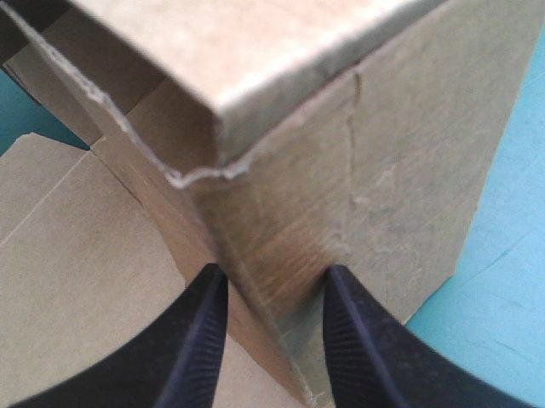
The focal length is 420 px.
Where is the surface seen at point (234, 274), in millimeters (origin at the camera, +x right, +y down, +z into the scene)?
(-8, 20, 94)

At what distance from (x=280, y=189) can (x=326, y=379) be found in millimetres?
130

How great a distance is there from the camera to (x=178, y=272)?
273 mm

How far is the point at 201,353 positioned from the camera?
3.31 inches

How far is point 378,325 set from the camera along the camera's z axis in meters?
0.086

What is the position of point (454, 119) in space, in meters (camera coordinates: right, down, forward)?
(0.049, -0.017, 0.113)

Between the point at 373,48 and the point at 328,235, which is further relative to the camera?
the point at 328,235

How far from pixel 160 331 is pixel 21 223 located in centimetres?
31.1

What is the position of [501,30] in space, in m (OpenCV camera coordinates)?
(0.054, -0.037, 0.101)

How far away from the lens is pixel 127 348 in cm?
7.6

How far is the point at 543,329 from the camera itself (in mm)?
207

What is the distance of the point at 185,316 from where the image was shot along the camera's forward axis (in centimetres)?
8.8

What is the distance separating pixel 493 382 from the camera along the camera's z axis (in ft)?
0.670

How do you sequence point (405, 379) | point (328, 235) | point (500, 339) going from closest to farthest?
point (405, 379) < point (328, 235) < point (500, 339)

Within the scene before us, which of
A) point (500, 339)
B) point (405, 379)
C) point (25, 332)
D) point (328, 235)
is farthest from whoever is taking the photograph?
point (25, 332)

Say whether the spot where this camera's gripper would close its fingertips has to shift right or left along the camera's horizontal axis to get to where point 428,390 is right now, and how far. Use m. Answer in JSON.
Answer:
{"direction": "right", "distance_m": 0.022}

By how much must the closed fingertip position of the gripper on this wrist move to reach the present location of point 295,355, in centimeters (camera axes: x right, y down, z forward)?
(0.7, 2.4, 1.6)

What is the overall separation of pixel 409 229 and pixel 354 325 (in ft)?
0.203

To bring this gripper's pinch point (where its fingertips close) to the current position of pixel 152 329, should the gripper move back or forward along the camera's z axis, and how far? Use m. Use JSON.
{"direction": "back", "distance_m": 0.039}

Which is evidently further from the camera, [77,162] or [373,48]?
[77,162]

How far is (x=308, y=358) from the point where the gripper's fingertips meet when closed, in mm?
41

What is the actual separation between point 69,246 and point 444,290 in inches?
10.15

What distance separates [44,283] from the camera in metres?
0.307

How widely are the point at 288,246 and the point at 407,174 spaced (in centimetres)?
4.2

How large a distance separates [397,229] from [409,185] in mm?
19

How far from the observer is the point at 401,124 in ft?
0.316
